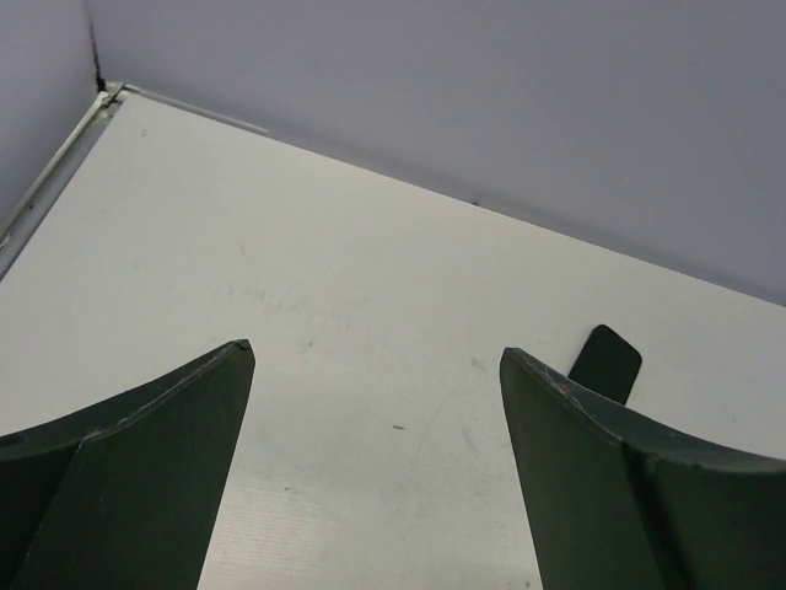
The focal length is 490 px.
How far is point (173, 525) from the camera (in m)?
0.100
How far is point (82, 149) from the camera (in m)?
0.542
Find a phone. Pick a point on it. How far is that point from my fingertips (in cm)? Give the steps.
Where the fingertips would meet: at (374, 356), depth ~ 14.9 cm
Phone: at (607, 365), depth ~ 60.8 cm
Forward = object depth - fingertip depth = 60.8 - 14.9 = 45.9 cm
Right of the fingertips ~ 27.9 cm
Down from the fingertips ~ 6.5 cm
Distance = sqrt(forward**2 + right**2 + down**2) = sqrt(45.9**2 + 27.9**2 + 6.5**2) = 54.1 cm
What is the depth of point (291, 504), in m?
0.416
